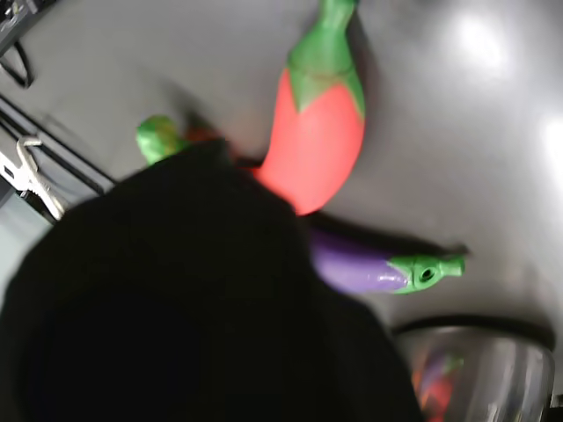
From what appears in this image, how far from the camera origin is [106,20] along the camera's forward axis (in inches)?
6.86

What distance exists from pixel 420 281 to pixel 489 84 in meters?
0.125

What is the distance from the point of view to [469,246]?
0.200 m

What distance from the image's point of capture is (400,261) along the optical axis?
0.681ft

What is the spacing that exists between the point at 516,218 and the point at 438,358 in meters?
0.130

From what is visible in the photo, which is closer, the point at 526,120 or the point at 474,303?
the point at 526,120

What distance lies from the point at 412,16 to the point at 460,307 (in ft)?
0.703

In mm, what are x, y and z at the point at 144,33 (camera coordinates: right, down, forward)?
(-68, -96, 174)

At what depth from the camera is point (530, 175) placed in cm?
14.6

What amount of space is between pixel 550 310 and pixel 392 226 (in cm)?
15.6

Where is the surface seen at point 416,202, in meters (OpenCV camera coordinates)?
(0.077, -0.006, 0.193)

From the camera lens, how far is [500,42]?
0.108 meters

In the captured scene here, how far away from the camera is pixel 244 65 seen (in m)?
0.169

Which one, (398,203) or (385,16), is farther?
(398,203)

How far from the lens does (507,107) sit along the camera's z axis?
0.421 ft

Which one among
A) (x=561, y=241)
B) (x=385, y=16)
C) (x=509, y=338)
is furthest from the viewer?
(x=509, y=338)

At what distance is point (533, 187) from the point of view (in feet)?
0.490

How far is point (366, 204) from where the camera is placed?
0.209 meters

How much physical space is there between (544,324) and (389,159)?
0.673ft

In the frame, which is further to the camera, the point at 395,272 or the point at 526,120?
the point at 395,272

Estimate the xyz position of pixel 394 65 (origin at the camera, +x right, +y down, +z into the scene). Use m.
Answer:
(0.050, -0.060, 0.138)

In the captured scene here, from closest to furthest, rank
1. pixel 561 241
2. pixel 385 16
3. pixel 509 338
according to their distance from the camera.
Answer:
pixel 385 16
pixel 561 241
pixel 509 338

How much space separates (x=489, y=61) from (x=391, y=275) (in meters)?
0.133
